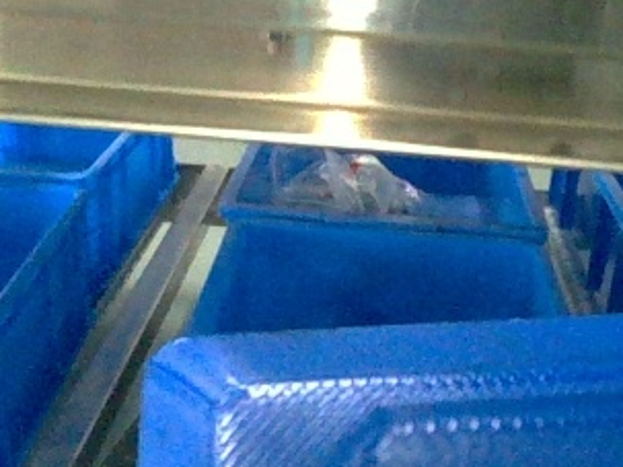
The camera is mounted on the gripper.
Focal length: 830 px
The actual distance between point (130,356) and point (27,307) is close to 169 millimetres.
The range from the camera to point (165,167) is 1250 millimetres.
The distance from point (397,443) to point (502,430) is 8 millimetres.
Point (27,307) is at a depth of 749 millimetres.
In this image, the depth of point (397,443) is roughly 65 millimetres.
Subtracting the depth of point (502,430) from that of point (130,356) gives 828 millimetres.
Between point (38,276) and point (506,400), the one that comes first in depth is point (506,400).
